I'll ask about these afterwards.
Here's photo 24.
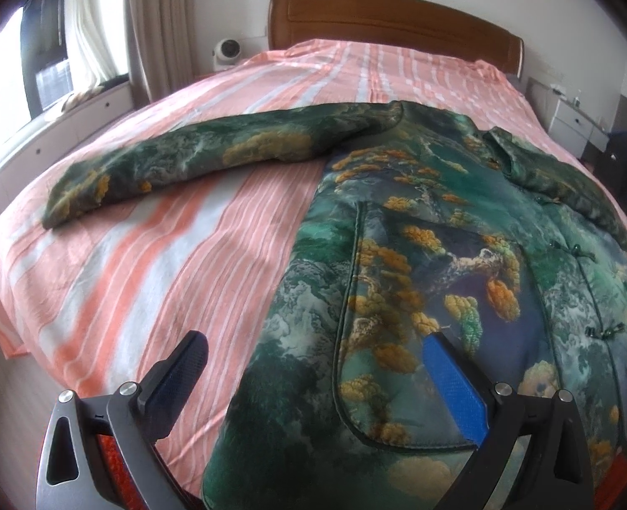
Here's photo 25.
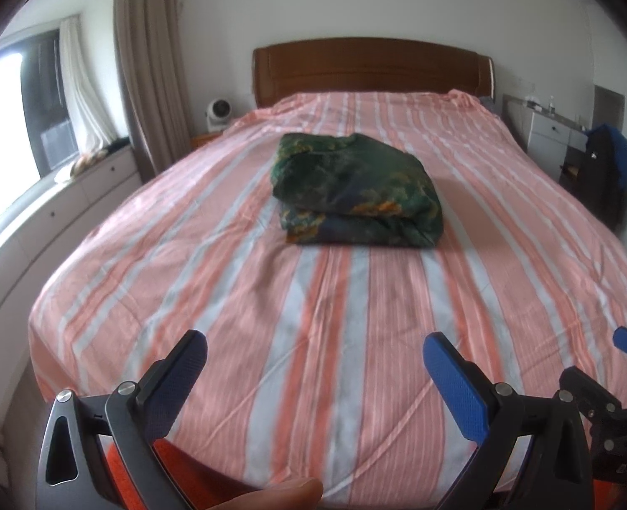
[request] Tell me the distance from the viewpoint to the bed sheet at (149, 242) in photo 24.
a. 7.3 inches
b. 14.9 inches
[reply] a.
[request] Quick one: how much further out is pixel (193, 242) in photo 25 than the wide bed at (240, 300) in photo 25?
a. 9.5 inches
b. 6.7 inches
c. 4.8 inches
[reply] c.
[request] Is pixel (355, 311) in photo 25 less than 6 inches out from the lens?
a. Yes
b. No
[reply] b.
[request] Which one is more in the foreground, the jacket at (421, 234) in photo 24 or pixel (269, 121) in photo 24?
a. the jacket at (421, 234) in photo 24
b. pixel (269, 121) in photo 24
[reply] a.
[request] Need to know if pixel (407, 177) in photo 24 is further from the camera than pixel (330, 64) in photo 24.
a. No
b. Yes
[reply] a.
